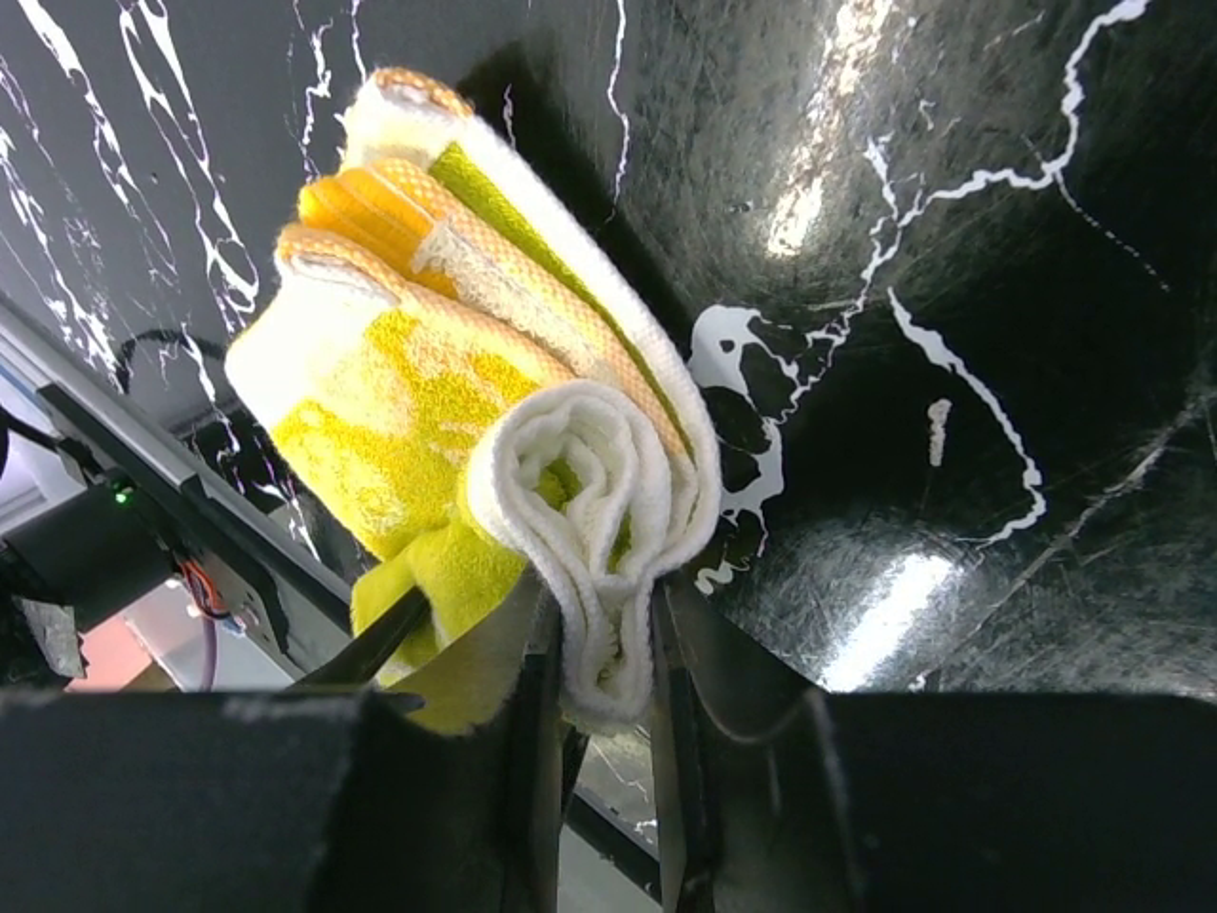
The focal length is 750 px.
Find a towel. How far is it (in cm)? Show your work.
Pixel: (421, 347)
Endpoints: (346, 149), (631, 721)
Span in pixels = √((631 - 346)² + (721 - 149)²) = 639 px
True span ≈ 11.1 cm
Distance from the camera = focal length × true span / span in pixels = 750 × 11.1 / 639 = 13.0 cm
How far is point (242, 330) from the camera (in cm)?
22.9
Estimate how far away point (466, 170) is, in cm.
12.0
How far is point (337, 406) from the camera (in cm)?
17.0
